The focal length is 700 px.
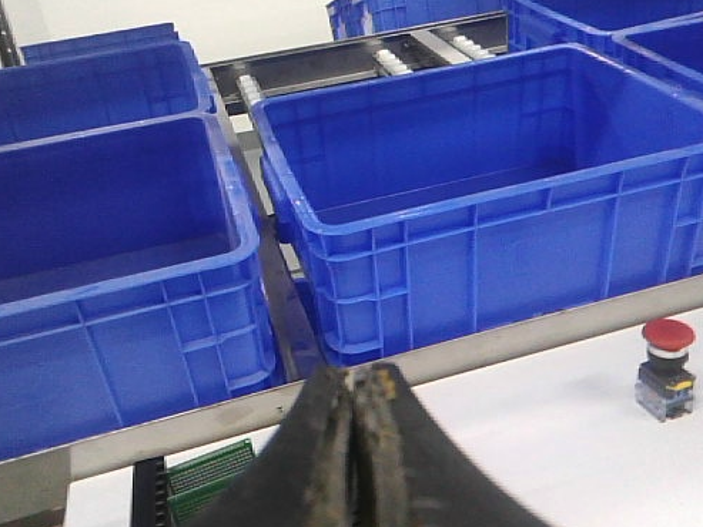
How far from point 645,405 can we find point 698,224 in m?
0.20

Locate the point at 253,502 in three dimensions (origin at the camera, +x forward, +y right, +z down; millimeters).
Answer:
(76, -11, 26)

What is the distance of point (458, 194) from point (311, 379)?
802 millimetres

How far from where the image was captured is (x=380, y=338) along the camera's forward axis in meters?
0.64

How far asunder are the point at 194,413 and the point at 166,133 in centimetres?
33.5

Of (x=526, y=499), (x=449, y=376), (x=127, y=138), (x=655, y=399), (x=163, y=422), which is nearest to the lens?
(x=526, y=499)

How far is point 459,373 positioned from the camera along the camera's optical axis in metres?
0.67

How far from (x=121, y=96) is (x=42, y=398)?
613 mm

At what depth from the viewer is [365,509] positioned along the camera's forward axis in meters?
0.10

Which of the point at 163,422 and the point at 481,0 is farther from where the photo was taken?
the point at 481,0

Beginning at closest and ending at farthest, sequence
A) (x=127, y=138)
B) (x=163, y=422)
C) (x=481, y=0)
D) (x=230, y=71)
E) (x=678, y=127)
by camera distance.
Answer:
(x=163, y=422)
(x=678, y=127)
(x=127, y=138)
(x=230, y=71)
(x=481, y=0)

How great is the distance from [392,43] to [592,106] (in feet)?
2.30

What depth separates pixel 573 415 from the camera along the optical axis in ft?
1.95

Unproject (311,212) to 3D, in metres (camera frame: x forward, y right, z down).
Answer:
(0.587, -0.034, -0.043)

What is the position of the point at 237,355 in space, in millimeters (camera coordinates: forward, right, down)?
(603, -98, 79)

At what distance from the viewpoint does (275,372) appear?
645mm

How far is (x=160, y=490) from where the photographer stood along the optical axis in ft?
1.48

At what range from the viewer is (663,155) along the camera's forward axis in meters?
0.62

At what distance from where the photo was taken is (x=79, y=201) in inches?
31.58

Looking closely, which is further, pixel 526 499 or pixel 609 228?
pixel 609 228

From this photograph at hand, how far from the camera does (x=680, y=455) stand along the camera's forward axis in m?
0.54

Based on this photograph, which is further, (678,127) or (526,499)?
(678,127)

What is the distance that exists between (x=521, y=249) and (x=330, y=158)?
31.2cm
